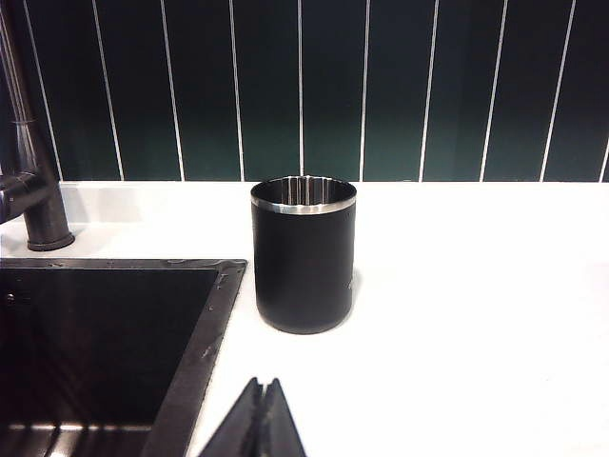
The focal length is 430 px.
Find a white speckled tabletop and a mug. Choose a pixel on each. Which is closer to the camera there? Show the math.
White speckled tabletop: pixel (476, 305), depth: about 39.0 cm
Mug: pixel (303, 253), depth: about 32.1 cm
Depths: 32.1 < 39.0
Closer: mug
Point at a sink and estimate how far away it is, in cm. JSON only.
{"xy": [96, 344], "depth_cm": 47.0}
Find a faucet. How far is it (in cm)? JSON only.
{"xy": [33, 182], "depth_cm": 46.4}
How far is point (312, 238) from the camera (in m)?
0.317
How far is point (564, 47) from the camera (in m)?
0.506
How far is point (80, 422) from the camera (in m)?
0.503
